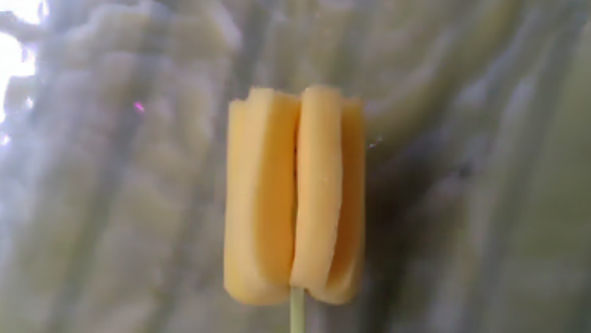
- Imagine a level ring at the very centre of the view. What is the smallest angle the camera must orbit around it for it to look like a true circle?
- 8°
